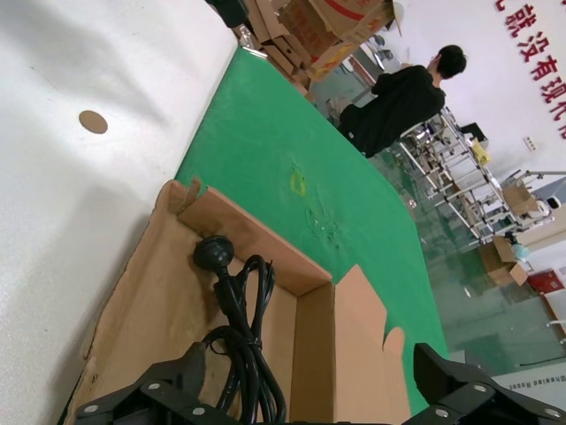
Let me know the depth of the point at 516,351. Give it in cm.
Roughly 377.4 centimetres.
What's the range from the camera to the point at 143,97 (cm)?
Its depth is about 39.3 centimetres.
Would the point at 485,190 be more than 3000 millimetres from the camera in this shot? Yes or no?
yes
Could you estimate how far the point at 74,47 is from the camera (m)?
Depth: 0.355 metres.
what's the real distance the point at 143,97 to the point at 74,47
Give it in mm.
79 millimetres or so.
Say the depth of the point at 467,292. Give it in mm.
Depth: 3621 millimetres.
